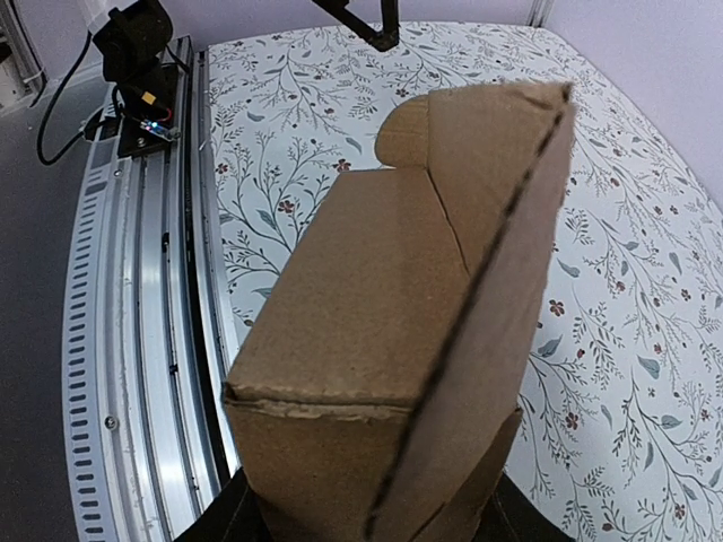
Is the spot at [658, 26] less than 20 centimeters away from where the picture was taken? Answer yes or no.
no
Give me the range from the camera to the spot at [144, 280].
Approximately 0.310 meters.
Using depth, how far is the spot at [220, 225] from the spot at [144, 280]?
Straight line: 0.090 meters.
